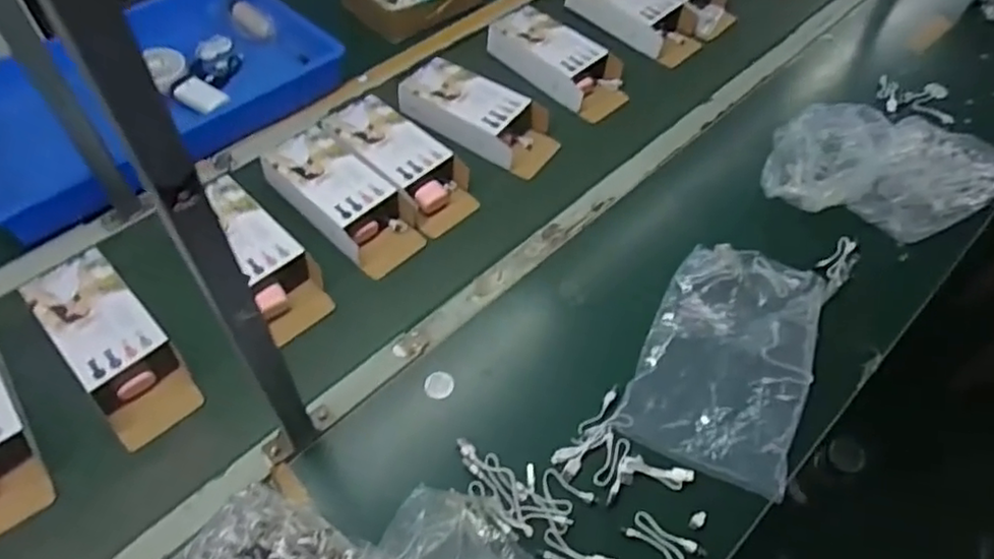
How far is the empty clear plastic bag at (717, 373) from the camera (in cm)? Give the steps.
Opposite edges: (774, 260), (691, 468)
Actual size ~ 27.4 cm
Apparent size = sqrt((774 - 691)**2 + (468 - 260)**2) = 224 px
Focal length ~ 670 px
Depth = focal length * actual size / apparent size = 670 * 27.4 / 224 = 82.0 cm
